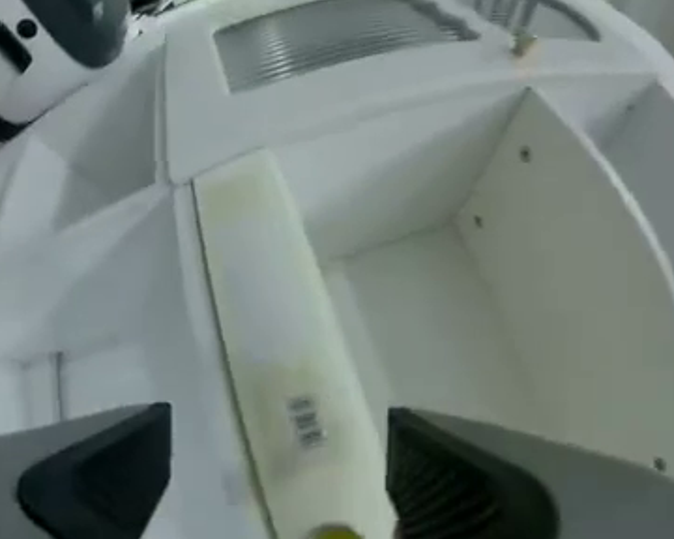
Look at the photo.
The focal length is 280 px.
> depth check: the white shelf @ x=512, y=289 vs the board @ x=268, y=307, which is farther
white shelf
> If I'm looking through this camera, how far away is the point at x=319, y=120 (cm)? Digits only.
18.2
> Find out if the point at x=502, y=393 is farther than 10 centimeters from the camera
Yep.
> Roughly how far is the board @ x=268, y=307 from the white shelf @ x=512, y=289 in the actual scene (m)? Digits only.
0.316
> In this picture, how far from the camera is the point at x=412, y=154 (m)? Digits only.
0.248
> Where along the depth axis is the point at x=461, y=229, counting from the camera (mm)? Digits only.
400
